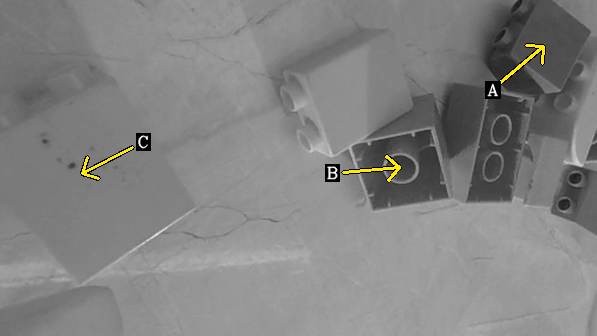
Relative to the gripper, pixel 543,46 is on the right.
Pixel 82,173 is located 3 inches from the end effector's fingertips.
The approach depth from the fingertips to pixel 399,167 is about 3 inches.
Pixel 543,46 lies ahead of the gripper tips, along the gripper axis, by 5 inches.
